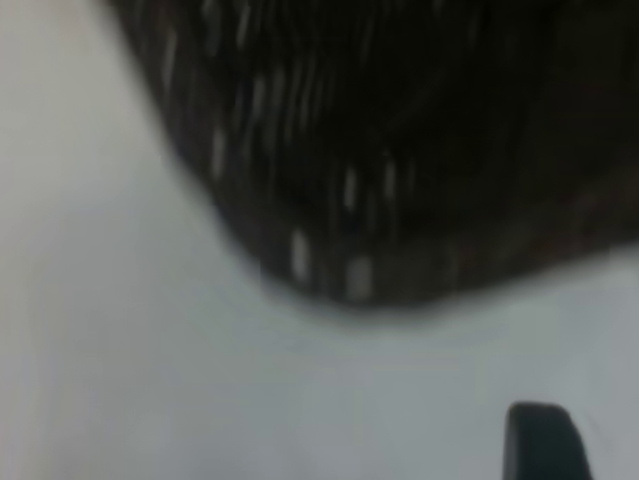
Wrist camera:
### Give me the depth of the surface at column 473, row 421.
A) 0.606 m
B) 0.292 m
B) 0.292 m

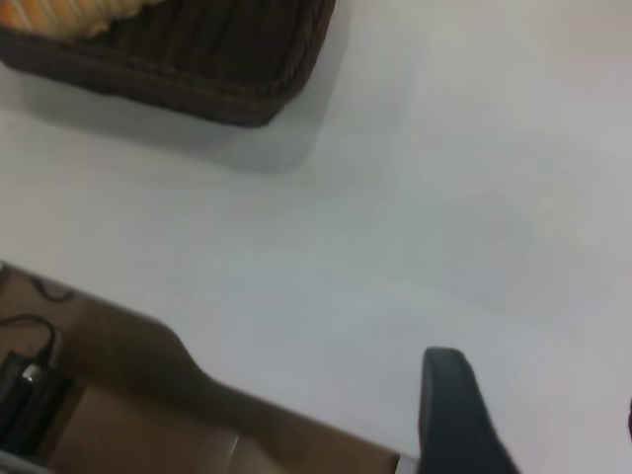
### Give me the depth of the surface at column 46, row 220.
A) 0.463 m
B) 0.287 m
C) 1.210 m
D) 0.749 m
A) 0.463 m

